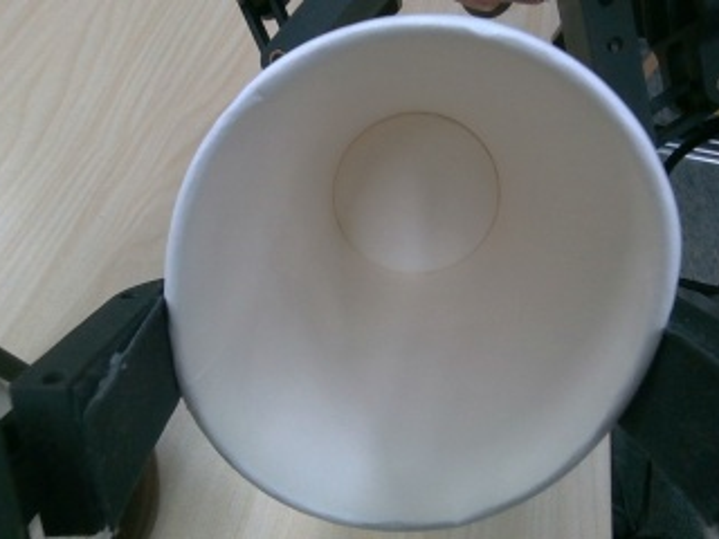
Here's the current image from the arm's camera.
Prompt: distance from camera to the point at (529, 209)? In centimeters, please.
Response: The depth is 10.6 cm.

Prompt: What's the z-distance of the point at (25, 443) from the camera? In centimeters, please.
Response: The depth is 5.9 cm.

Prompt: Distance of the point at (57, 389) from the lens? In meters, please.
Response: I'd estimate 0.057 m.

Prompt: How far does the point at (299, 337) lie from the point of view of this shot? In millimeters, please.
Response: Roughly 105 mm from the viewpoint.

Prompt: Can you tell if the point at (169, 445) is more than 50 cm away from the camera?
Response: no

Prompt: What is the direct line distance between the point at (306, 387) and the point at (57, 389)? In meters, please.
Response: 0.050 m or so.

